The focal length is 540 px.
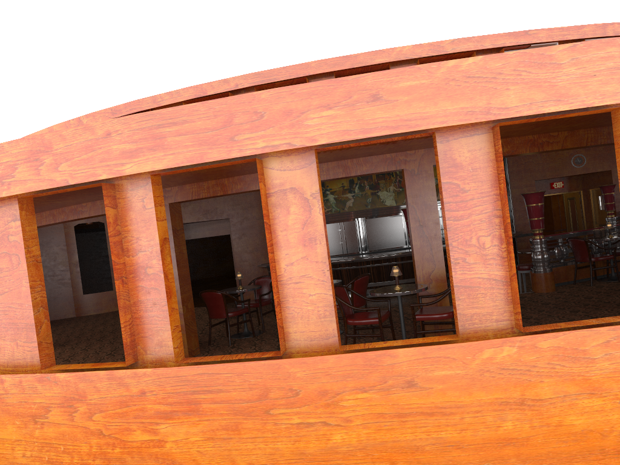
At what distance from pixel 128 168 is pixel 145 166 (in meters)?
0.14

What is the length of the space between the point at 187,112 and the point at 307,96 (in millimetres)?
886

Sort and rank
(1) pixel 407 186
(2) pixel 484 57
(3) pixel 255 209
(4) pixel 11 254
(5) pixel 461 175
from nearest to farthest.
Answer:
(2) pixel 484 57 < (5) pixel 461 175 < (4) pixel 11 254 < (1) pixel 407 186 < (3) pixel 255 209

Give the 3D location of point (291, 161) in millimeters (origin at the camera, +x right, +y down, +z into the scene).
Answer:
(-136, -576, 3968)

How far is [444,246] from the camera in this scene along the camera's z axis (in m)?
12.9

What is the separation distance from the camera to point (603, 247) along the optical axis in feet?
28.2

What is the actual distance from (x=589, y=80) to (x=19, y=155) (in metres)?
4.25

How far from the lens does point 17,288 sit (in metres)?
4.68

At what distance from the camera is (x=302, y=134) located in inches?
147

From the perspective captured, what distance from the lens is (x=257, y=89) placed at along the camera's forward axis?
6.77 m

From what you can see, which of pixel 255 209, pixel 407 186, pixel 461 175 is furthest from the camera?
pixel 255 209

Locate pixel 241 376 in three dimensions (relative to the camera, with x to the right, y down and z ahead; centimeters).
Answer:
(-50, 99, 389)

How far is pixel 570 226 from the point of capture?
1712cm

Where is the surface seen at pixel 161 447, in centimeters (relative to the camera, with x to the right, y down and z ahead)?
(-113, 157, 407)

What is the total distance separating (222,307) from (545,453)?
192 inches

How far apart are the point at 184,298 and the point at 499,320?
4.44 meters

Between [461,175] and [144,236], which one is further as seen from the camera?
[144,236]

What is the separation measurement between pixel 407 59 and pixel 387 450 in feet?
14.7

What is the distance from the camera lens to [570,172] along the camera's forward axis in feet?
50.6

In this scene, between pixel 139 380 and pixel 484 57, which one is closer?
pixel 484 57

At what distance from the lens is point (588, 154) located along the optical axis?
15.2m

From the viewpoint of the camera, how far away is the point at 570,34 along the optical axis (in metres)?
6.36

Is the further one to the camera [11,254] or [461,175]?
[11,254]
